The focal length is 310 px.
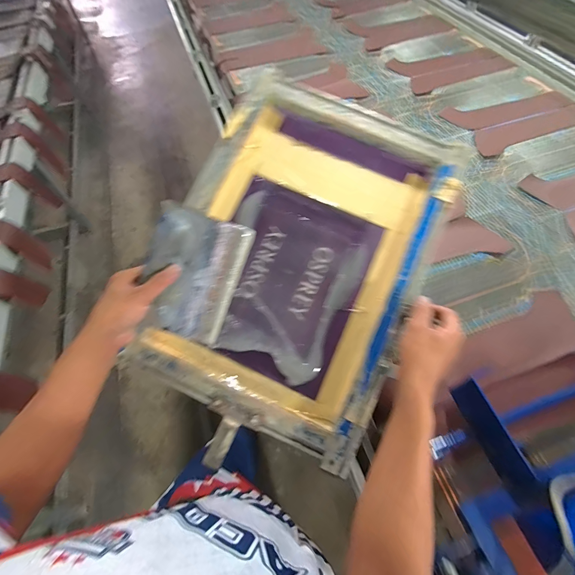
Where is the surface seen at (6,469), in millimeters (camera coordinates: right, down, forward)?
(-301, 194, 329)

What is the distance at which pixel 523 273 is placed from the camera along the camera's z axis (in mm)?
723

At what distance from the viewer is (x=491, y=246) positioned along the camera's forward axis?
2.495 ft

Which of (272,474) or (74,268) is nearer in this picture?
(272,474)

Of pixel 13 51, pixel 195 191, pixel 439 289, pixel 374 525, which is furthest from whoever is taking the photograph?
pixel 13 51

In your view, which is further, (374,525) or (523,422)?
(523,422)

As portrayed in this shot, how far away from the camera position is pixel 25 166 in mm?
1011

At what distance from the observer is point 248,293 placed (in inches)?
19.56

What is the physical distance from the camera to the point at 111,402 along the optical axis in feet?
4.354

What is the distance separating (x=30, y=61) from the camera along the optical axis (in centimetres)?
129.0

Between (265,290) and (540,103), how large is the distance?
50.81 inches

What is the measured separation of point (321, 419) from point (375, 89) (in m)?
1.226

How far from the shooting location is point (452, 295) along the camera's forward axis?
0.705 metres

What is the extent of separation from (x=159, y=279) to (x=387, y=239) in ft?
1.172

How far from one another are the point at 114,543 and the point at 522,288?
0.842 meters

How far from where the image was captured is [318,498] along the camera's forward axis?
43.31 inches

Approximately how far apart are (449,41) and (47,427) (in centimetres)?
195.9

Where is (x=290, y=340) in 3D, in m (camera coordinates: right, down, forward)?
(0.004, 0.083, 0.481)

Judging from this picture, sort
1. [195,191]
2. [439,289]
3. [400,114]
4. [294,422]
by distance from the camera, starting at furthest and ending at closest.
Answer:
[400,114] > [439,289] > [195,191] > [294,422]

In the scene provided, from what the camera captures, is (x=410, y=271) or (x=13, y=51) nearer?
(x=410, y=271)

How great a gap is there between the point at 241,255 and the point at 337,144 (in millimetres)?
283

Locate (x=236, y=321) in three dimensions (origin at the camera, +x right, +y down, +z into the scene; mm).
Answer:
(-81, 54, 488)

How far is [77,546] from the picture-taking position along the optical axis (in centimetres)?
23.1
